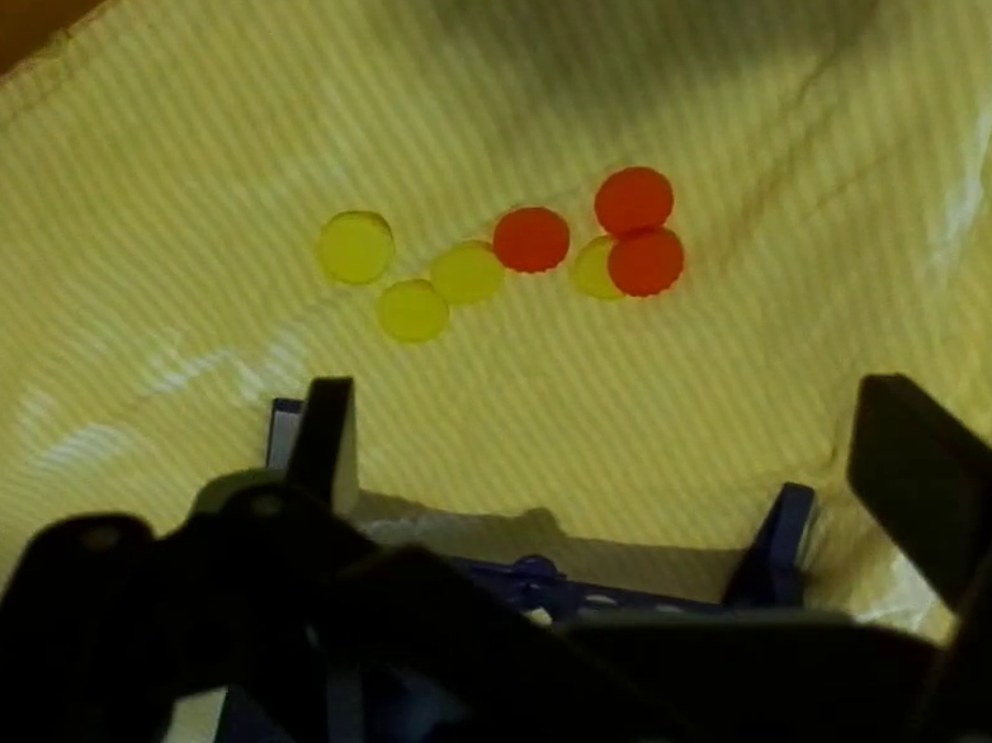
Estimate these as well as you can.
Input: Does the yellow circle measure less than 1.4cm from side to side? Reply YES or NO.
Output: NO
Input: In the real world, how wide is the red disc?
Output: Looks like 3.1cm.
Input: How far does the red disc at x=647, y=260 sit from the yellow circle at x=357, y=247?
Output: The distance is about 12.3cm.
